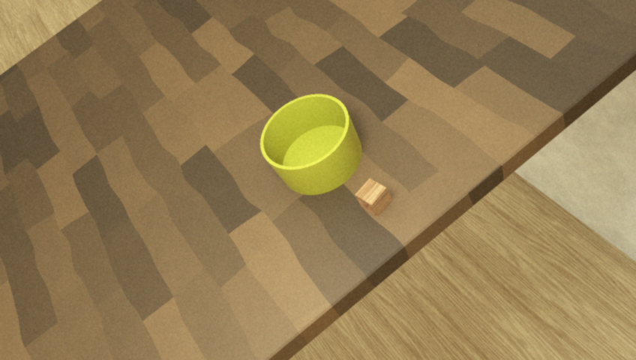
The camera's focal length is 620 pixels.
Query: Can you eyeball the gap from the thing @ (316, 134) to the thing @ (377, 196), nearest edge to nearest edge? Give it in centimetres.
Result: 4
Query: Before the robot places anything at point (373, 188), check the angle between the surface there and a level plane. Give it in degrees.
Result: 0
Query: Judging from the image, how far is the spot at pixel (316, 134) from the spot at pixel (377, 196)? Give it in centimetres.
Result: 15
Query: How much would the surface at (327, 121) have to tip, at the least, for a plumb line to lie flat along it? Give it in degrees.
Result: 5
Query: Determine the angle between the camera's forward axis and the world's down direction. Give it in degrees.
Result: 41
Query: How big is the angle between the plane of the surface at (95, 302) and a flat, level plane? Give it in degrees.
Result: 0
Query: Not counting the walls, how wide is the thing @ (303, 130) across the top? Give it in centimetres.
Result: 10
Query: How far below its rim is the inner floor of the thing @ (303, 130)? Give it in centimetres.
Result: 5
